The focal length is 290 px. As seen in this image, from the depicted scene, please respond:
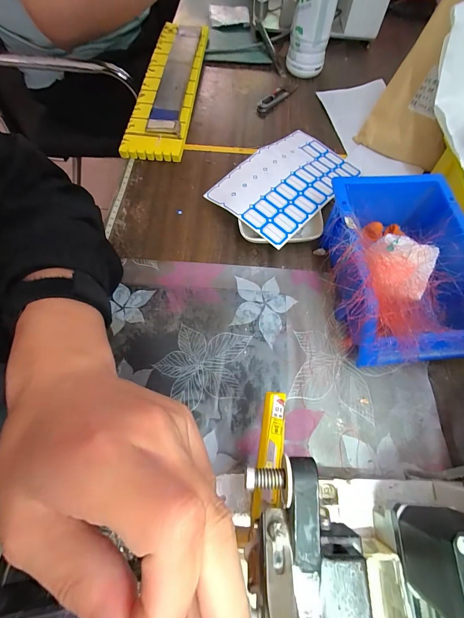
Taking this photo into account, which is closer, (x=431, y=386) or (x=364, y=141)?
(x=431, y=386)

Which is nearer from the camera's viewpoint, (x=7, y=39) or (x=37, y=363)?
(x=37, y=363)

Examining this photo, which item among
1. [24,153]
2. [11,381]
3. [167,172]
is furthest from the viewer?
[167,172]

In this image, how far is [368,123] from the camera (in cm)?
38.1

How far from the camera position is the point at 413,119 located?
333 mm

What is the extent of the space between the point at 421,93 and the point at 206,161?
29.6 centimetres

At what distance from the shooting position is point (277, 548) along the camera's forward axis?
12.7 centimetres

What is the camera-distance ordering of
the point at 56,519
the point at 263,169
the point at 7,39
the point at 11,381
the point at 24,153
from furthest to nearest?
the point at 7,39 > the point at 263,169 > the point at 24,153 > the point at 11,381 > the point at 56,519

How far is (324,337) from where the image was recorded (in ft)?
0.96

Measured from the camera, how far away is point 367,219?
0.32m

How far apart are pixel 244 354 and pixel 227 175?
22.1cm

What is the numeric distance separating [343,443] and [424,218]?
240 mm

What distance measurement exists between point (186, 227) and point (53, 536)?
290 millimetres

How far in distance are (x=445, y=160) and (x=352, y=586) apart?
0.41 meters

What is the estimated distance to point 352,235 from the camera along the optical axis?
240 millimetres

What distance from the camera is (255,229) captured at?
1.025 ft

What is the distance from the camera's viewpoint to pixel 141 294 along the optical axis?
1.020ft

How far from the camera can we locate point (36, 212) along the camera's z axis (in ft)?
0.78

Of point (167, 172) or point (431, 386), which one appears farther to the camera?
point (167, 172)

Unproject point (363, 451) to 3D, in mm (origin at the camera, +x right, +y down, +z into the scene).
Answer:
(115, 120, 254)

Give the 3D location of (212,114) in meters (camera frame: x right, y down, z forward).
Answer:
(-0.030, -0.315, 0.428)

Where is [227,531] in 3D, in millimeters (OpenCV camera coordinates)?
(-1, 76, 111)

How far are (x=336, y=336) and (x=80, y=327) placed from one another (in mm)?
227
